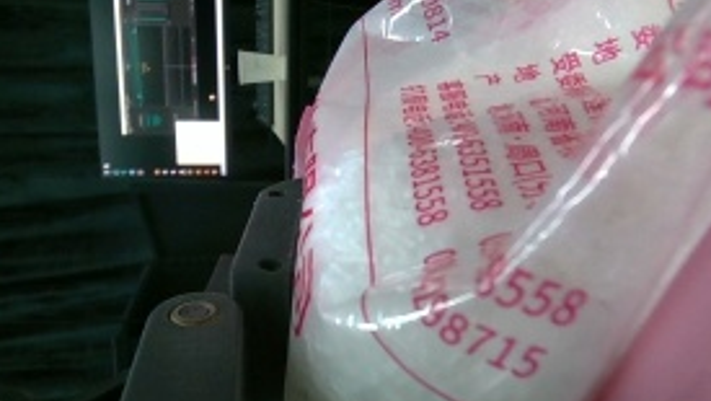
(1) Which one is more distant from the lens: pixel 404,314 or pixel 221,239?
Solution: Pixel 221,239
(2) Which one is more distant from the lens: pixel 133,332 or pixel 365,314?
Solution: Pixel 133,332
(3) Which one is more distant from the lens: the bag at 531,254 or pixel 94,291?
Solution: Pixel 94,291
(4) At what distance from the camera does pixel 208,213 appear?
Solution: 2.13m
(5) Tell me the distance from the viewpoint to pixel 153,223.
Solution: 2.14m
